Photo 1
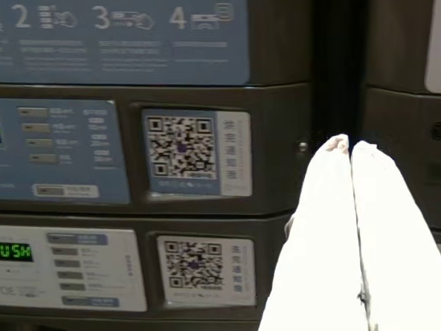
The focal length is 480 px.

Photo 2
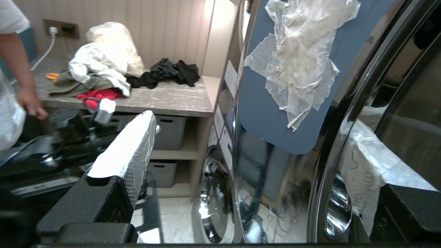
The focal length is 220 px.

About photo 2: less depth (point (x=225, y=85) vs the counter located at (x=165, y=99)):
Point (x=225, y=85)
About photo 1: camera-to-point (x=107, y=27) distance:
0.438 meters
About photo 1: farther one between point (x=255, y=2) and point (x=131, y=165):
Point (x=131, y=165)
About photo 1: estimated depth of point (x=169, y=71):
0.444 meters
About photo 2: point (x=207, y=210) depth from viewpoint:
1.300 meters
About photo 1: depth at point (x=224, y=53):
0.430 meters
